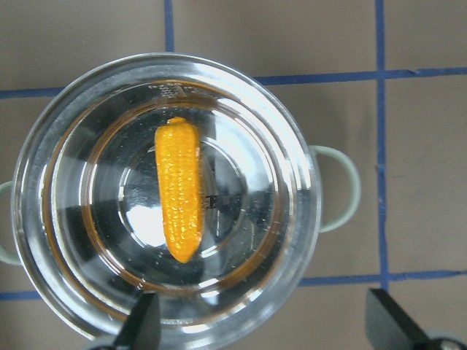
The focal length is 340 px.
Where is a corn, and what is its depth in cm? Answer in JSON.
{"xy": [177, 138], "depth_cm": 29.8}
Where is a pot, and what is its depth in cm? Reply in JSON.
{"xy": [86, 211], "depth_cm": 32.2}
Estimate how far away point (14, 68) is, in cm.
38.4
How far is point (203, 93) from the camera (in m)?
0.295
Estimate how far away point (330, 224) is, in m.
0.273
